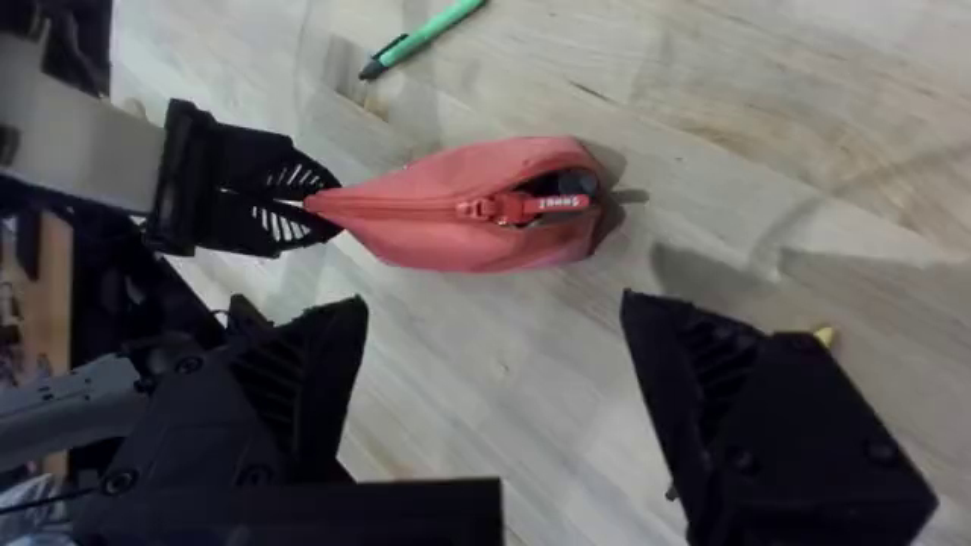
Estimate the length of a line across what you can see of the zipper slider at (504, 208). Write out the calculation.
True size: about 7.5 cm
Edges: (457, 208), (586, 208)
Size in pixels = 586 - 457 = 129 px
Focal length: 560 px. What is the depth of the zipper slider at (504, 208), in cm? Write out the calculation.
Distance from the camera = focal length * true size / size in pixels = 560 * 7.5 / 129 = 32.6 cm
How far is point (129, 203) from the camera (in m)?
0.343
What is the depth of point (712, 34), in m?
0.303
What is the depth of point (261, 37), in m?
0.579
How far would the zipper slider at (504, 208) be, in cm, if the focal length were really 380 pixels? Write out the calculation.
Distance from the camera = focal length * true size / size in pixels = 380 * 7.5 / 129 = 22.1 cm
